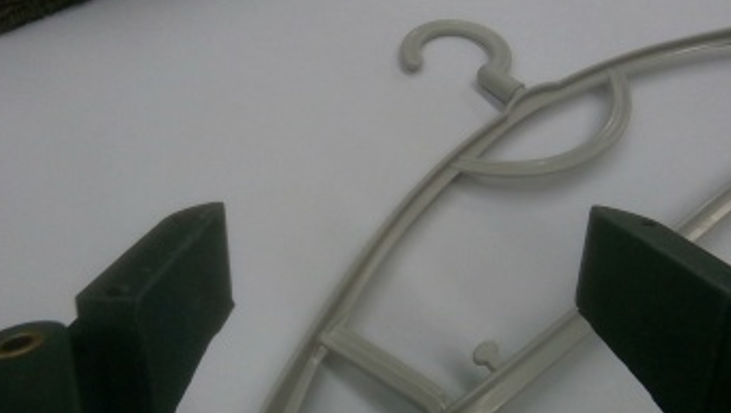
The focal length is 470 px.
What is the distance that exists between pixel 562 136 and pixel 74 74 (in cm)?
27.8

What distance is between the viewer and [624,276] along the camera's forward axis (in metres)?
0.086

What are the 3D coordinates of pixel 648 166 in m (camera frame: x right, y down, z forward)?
(0.143, -0.020, 0.235)

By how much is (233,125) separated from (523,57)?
0.176 meters

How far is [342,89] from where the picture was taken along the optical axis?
0.867 ft

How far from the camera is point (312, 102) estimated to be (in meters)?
0.259

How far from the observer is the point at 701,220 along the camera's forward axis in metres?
0.212

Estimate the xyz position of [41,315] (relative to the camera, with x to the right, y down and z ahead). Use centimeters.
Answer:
(-13.4, 4.5, 19.1)

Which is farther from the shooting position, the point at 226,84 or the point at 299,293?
the point at 226,84

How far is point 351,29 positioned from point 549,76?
124 millimetres

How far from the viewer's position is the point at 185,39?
286 millimetres

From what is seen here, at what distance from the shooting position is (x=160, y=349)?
0.070 meters

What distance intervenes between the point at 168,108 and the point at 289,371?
0.164 metres

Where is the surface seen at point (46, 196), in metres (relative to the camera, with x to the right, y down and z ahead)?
(-0.154, -0.005, 0.223)

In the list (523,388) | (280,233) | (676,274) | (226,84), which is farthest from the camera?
(226,84)

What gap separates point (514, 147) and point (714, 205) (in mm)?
93

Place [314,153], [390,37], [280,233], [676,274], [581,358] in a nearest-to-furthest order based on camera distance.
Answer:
[676,274] → [581,358] → [280,233] → [314,153] → [390,37]

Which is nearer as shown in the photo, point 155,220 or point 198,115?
point 155,220

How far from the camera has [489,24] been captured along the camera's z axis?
29.7 cm

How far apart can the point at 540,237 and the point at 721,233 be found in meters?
0.084

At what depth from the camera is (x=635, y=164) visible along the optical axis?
23.6cm

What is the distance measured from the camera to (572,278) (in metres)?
0.203
